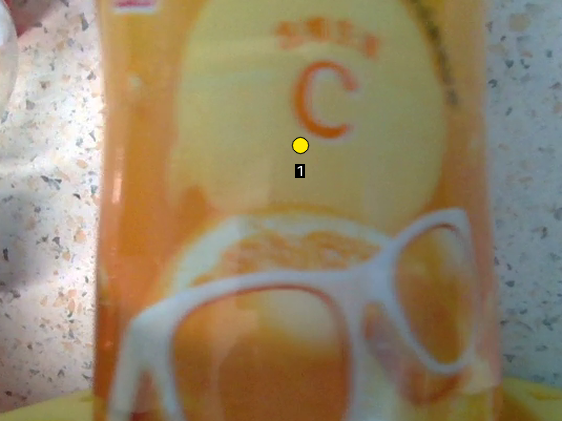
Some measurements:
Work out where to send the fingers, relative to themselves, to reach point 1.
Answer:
0.3 cm to the left, 5.9 cm up, 1.0 cm back.
